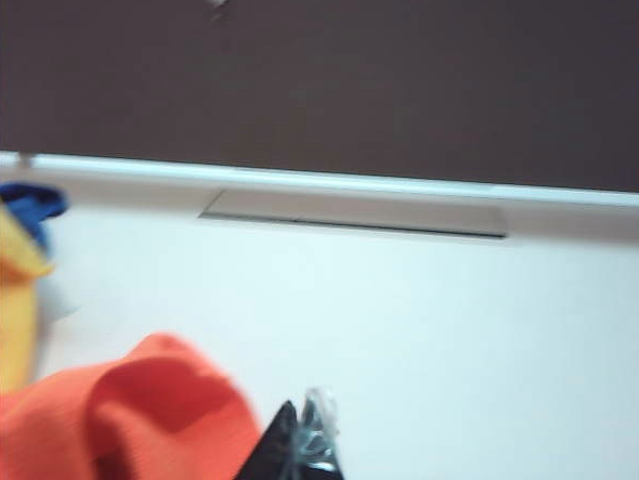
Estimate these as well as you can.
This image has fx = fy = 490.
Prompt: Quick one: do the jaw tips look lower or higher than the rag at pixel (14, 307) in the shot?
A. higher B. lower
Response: B.

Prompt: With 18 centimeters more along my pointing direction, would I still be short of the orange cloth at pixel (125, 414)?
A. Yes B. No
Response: B.

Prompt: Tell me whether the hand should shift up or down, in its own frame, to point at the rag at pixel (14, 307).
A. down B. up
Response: A.

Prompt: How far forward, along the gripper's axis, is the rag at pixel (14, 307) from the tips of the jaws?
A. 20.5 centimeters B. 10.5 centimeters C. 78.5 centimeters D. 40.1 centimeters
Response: A.

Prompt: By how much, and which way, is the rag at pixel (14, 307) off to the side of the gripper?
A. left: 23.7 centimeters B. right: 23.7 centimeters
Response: A.

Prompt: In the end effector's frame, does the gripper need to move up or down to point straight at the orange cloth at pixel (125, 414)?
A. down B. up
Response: A.

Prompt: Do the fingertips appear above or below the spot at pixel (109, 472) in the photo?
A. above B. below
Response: A.

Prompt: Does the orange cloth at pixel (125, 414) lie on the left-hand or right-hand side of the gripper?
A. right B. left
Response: B.

